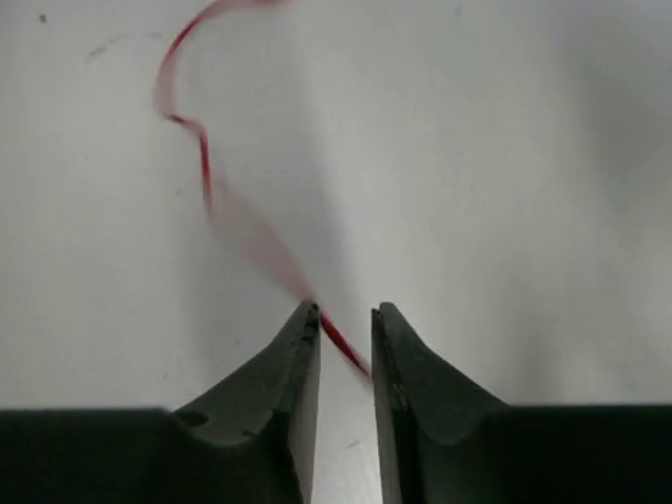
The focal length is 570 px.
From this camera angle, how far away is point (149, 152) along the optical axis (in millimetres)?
295

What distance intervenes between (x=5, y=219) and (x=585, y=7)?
33.0cm

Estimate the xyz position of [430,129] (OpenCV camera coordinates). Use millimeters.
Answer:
(50, -64, 291)

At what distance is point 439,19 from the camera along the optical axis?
0.976 ft

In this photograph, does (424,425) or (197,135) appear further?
(197,135)

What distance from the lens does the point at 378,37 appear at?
29.8 cm

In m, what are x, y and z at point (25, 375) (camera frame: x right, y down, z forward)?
(-0.155, 0.062, 0.285)

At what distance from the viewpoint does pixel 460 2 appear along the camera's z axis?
0.30m

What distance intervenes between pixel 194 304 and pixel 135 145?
90 millimetres

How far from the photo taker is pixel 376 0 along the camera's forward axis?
300mm

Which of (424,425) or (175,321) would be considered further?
(175,321)

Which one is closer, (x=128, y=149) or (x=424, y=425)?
(x=424, y=425)

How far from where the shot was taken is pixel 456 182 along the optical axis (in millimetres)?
287

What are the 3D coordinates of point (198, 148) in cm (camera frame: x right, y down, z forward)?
(-7.2, -5.5, 29.4)

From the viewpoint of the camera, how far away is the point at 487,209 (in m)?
0.28

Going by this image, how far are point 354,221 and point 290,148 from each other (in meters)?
0.05

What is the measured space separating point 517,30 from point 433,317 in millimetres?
161

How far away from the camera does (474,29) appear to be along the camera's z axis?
0.30 metres

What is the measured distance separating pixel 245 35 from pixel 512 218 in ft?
0.57

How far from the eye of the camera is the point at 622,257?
280 millimetres

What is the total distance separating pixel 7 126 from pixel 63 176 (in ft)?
0.14
